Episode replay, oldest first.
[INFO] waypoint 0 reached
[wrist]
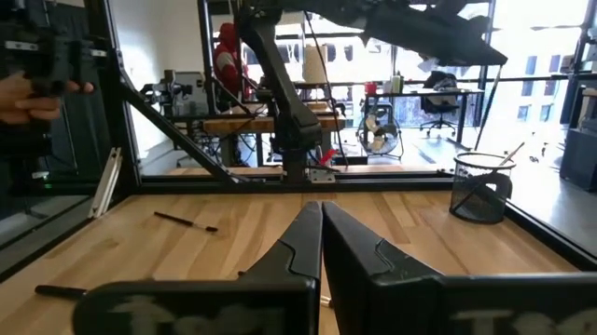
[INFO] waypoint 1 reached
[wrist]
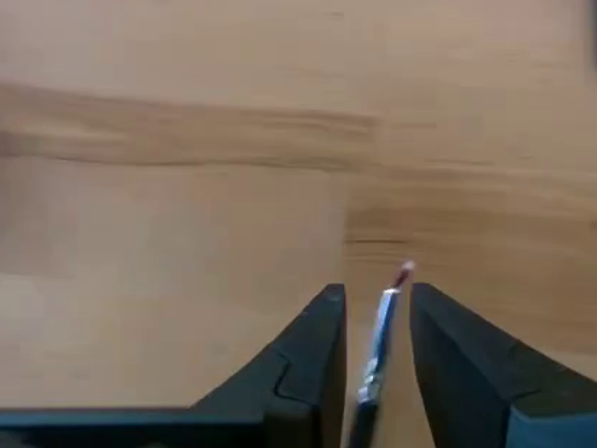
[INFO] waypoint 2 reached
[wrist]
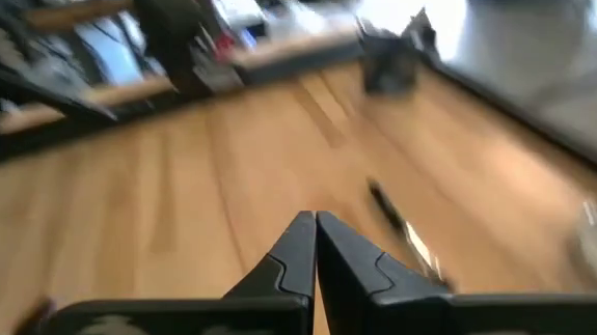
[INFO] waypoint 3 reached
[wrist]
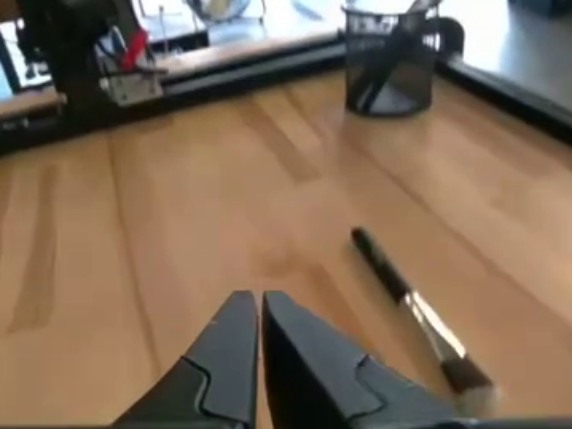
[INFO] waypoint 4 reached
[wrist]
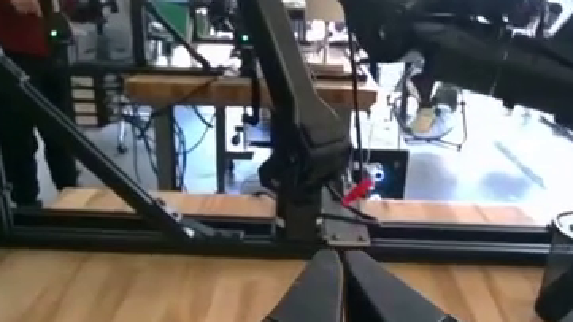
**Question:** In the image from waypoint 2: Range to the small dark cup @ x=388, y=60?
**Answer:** 0.47 m

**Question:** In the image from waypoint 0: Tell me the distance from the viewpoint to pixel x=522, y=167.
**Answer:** 3.20 m

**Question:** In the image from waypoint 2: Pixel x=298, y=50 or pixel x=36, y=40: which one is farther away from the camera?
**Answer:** Pixel x=36, y=40

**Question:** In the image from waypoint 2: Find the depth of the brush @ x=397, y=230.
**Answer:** 0.32 m

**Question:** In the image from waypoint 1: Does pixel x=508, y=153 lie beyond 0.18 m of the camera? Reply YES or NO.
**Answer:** NO

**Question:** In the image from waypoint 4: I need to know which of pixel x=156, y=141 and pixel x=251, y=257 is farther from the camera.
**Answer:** Pixel x=156, y=141

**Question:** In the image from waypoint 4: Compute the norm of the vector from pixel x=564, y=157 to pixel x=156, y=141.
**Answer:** 2.91 m

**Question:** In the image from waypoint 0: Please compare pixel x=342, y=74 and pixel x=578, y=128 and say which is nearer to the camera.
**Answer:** Pixel x=578, y=128

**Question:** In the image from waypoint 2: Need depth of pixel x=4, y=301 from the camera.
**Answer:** 0.31 m

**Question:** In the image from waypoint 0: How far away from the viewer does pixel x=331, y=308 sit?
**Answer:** 0.32 m

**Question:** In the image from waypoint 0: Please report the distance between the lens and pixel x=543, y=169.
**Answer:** 3.11 m

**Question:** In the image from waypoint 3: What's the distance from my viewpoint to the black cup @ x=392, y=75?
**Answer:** 0.50 m

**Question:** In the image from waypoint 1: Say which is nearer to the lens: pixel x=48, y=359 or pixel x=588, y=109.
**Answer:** Pixel x=588, y=109

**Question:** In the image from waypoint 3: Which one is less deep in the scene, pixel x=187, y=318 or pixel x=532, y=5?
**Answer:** Pixel x=187, y=318

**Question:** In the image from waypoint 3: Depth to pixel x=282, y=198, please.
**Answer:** 0.41 m

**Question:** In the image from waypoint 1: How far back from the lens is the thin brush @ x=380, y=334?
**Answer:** 0.13 m

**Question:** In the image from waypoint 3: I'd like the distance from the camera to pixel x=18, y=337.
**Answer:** 0.31 m

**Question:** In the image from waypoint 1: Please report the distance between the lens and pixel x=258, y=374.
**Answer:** 0.07 m

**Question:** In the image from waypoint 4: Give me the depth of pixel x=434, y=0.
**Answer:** 0.42 m

